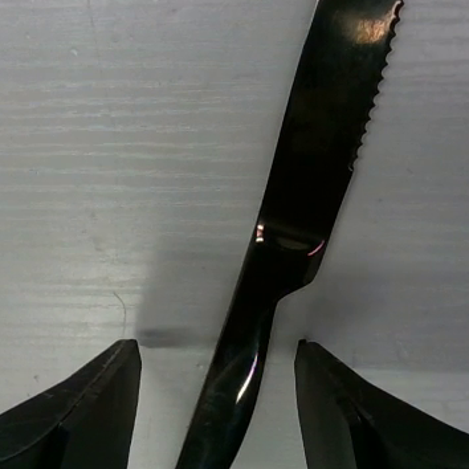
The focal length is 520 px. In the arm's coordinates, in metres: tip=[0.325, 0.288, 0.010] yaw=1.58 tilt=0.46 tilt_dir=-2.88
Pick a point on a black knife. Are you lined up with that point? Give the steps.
Black knife: at (306, 203)
Going straight down, the gripper lands at: (215, 351)
Offset right in the picture ≈ 0.023 m
Offset up in the picture ≈ 0.044 m
Picture right, in the arm's axes = (cos(yaw), sin(yaw)) = (cos(1.58), sin(1.58)) = (-0.009, 1.000)
Picture up, in the arm's axes = (-sin(yaw), cos(yaw)) = (-1.000, -0.009)
Move = offset right × picture right + offset up × picture up = 0.023 × (-0.009, 1.000) + 0.044 × (-1.000, -0.009) = (-0.044, 0.023) m
Target = tip + move = (0.325, 0.288) + (-0.044, 0.023) = (0.281, 0.311) m
Length of the move = √((-0.044)² + 0.023²) = 0.050 m
Lined up (within 0.02 m)? 0.050 ≥ 0.02, so no
